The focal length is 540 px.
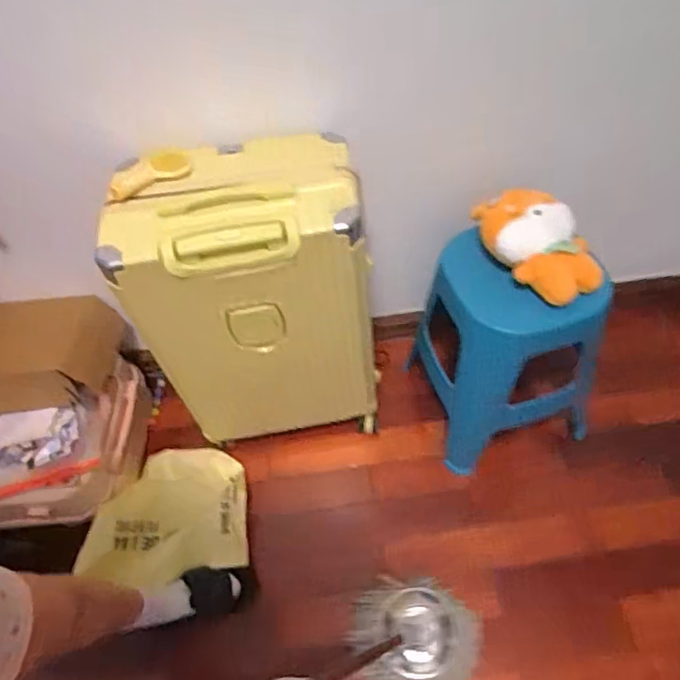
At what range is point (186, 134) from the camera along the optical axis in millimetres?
993

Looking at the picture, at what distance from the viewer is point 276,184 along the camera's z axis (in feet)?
2.913

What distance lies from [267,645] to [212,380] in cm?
55.9

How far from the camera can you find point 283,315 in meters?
0.969

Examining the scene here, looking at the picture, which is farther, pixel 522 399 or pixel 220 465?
pixel 220 465

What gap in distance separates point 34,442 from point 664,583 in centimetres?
135.8

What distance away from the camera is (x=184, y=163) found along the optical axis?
965mm

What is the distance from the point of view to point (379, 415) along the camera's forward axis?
4.512 feet

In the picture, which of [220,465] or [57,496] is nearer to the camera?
[57,496]

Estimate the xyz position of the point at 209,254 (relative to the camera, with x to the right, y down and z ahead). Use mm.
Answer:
(-203, -134, 847)

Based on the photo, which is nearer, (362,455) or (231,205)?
(231,205)

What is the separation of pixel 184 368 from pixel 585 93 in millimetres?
972

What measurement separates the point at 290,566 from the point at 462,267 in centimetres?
75.1

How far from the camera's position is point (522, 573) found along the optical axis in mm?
1127

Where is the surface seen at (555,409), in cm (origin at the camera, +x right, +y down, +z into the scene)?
(49.7, 16.1, 121.2)

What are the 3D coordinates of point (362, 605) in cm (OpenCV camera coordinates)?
(4.9, 55.8, 112.1)

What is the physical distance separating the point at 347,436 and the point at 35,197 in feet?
2.820

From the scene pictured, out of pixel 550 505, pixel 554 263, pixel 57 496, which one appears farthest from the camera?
pixel 550 505

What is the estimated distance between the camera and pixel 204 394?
115.1 cm

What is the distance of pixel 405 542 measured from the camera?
120.4 centimetres

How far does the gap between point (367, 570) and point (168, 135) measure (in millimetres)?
976

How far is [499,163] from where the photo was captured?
1.201m

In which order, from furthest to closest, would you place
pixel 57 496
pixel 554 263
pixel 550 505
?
pixel 550 505, pixel 57 496, pixel 554 263
